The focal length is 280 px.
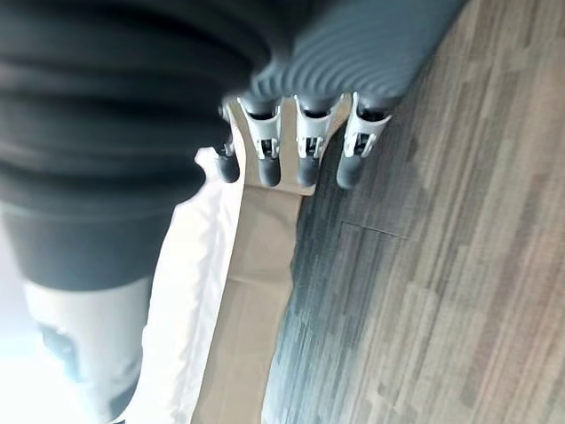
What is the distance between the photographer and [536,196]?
0.537 meters

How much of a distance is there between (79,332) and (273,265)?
55.6cm

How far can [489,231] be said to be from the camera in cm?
59.0

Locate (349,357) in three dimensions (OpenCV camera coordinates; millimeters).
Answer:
(196, 426, 813)

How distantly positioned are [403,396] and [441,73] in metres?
0.792

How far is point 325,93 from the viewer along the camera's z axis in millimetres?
82

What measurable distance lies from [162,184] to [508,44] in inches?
31.79

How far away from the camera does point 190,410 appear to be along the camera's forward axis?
0.582m

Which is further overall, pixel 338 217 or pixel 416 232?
pixel 338 217

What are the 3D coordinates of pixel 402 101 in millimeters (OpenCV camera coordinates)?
(326, -298, 798)

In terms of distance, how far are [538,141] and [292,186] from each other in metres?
0.460

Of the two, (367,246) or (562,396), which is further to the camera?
(367,246)

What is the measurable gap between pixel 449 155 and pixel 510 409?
522 mm

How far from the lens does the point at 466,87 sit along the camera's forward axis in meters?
0.668

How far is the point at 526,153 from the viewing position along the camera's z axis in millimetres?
559

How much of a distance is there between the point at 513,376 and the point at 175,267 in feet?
2.189

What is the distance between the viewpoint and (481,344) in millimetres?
571

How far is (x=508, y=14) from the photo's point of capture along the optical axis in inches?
24.27

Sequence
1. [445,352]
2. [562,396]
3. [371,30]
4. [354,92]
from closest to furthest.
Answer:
[371,30]
[354,92]
[562,396]
[445,352]

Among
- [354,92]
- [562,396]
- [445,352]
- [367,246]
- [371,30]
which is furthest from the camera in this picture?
[367,246]

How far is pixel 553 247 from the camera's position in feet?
1.661

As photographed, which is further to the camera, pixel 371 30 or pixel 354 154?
pixel 354 154

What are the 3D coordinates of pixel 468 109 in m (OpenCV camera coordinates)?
(0.412, -0.225, 0.656)
